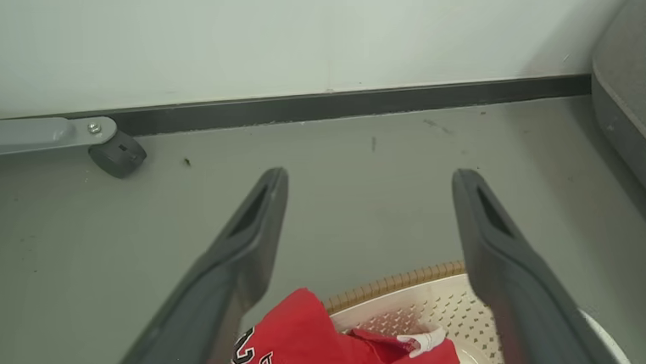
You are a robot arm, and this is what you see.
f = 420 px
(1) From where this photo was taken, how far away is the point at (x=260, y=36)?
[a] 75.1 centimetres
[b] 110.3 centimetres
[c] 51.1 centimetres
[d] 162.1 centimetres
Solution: c
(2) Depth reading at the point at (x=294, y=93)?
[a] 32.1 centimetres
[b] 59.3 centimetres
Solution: b
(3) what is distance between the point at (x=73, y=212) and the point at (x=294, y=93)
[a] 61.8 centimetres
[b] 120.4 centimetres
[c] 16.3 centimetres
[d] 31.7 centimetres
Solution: d
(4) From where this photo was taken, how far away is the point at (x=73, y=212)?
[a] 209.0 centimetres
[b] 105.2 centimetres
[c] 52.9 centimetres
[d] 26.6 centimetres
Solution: c
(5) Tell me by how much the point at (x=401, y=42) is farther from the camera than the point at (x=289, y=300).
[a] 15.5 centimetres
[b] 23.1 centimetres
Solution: b
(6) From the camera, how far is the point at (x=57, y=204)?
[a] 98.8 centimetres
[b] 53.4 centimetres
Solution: b
